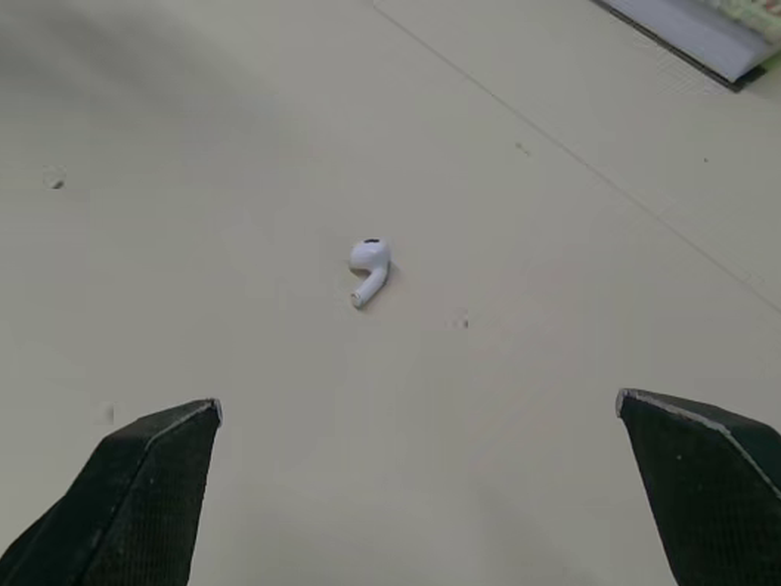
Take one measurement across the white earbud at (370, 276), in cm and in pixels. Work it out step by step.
Actual span ≈ 2.3 cm
Endpoints: (370, 239), (370, 297)
Span in pixels = 297 − 239 = 58 px
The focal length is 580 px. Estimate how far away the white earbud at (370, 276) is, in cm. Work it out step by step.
Distance = focal length × actual span / span in pixels = 580 × 2.3 / 58 = 23.0 cm
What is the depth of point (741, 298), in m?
0.269
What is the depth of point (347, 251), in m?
0.239
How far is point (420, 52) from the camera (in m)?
0.332
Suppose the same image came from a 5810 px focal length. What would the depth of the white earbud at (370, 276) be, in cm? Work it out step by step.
Distance = focal length × actual span / span in pixels = 5810 × 2.3 / 58 = 230.4 cm
